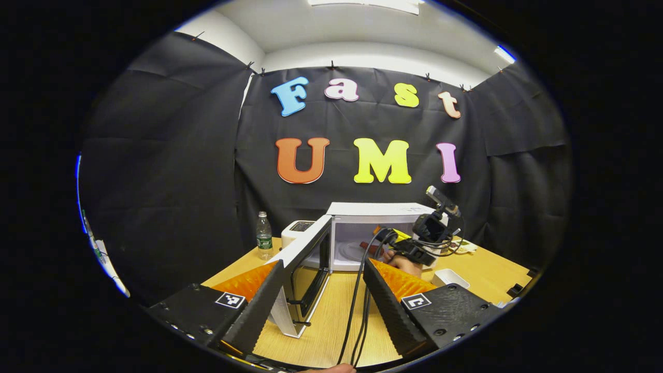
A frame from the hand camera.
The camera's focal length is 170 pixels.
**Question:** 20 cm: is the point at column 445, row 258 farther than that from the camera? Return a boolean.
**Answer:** True

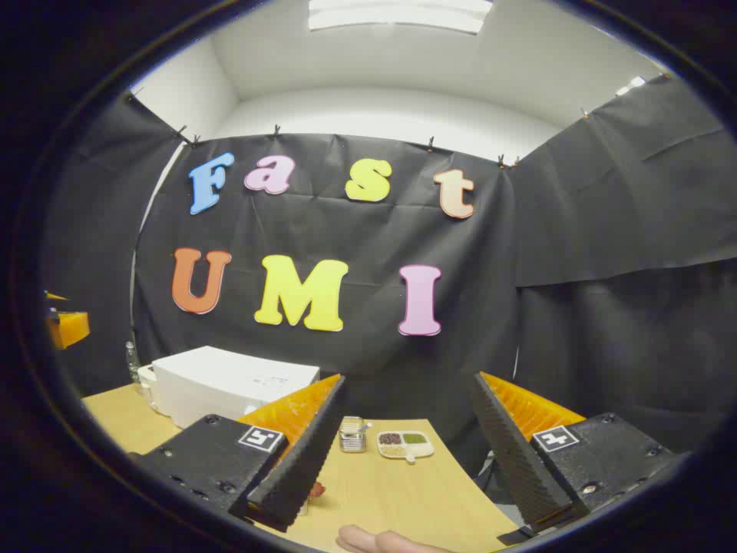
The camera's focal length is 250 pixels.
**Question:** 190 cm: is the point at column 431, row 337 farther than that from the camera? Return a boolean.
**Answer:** False

